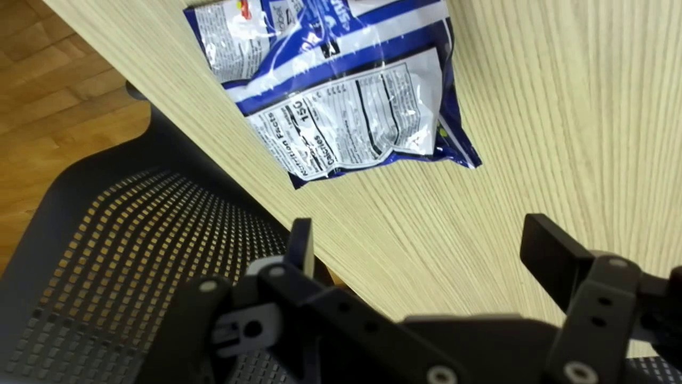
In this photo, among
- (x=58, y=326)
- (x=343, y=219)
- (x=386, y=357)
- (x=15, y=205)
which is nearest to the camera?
(x=386, y=357)

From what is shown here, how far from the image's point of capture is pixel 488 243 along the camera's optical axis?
1.233 ft

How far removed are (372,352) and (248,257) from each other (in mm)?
626

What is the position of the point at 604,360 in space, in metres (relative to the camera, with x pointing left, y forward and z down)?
(-0.047, 0.071, 0.032)

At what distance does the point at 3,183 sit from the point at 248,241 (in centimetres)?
152.6

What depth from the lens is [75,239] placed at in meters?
0.47

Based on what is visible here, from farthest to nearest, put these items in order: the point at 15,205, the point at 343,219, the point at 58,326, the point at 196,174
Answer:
1. the point at 15,205
2. the point at 196,174
3. the point at 58,326
4. the point at 343,219

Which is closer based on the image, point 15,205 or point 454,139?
point 454,139

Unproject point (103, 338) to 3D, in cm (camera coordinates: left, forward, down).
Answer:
(30.2, 48.7, 18.9)

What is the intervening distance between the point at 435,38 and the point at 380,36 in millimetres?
26

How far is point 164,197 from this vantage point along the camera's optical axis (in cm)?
60.3

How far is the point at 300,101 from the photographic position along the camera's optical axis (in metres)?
0.22

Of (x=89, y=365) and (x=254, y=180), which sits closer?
(x=254, y=180)

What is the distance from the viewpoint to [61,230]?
0.46 metres

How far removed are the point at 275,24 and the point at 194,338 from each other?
17.1 centimetres

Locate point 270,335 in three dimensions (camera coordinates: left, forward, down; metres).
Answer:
(0.020, 0.106, 0.040)

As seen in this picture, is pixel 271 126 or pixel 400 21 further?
pixel 271 126

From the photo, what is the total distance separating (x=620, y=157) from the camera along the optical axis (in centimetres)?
28.0

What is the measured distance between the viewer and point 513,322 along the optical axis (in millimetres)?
92

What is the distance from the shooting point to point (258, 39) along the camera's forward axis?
0.21 meters

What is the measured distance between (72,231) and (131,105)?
89.8cm

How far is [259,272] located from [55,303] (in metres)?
0.47

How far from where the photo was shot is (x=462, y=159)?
20.3 cm
